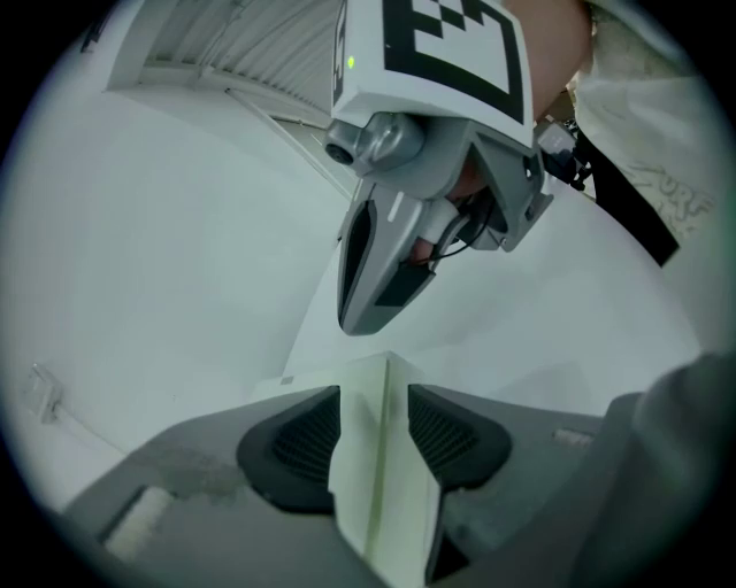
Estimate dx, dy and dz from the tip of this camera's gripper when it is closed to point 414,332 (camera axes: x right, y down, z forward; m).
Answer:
(0.048, -0.008, 0.113)

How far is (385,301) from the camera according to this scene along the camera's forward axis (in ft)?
0.36

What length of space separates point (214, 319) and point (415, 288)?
1.638 feet

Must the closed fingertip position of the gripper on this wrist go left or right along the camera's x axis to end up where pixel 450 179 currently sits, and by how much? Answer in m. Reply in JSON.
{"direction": "right", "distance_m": 0.024}

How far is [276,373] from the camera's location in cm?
42.0

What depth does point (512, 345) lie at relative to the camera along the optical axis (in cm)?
14.2

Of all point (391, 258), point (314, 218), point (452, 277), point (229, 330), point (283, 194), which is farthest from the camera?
point (314, 218)

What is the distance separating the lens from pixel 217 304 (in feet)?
1.22

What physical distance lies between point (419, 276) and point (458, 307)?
12.9 centimetres

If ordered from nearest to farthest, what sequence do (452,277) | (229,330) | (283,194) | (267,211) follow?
1. (452,277)
2. (229,330)
3. (267,211)
4. (283,194)

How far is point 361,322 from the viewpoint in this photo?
0.12 metres

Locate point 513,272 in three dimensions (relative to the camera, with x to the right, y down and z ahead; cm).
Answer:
(17.4, -3.2, 17.8)

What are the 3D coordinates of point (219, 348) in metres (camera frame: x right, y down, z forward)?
(-0.376, 0.124, 0.334)

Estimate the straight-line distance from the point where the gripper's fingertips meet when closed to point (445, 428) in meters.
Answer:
0.07

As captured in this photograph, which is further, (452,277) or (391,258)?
(452,277)

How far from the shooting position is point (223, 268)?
41.9cm

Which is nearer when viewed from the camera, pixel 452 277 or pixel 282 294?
pixel 452 277

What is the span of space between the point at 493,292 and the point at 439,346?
0.09 metres

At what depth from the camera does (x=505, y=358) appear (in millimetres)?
139

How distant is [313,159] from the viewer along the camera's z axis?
1204 millimetres

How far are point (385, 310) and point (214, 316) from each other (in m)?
0.48

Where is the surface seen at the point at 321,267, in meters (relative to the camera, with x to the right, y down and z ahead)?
(-0.236, -0.145, 0.776)

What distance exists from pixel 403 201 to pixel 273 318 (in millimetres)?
532

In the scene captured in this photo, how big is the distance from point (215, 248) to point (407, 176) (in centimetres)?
61.0

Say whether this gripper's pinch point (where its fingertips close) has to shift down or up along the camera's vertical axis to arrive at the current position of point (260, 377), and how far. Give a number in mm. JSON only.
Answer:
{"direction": "down", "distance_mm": 154}

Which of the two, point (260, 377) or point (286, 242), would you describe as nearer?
point (260, 377)

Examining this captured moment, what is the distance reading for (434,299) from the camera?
23.2cm
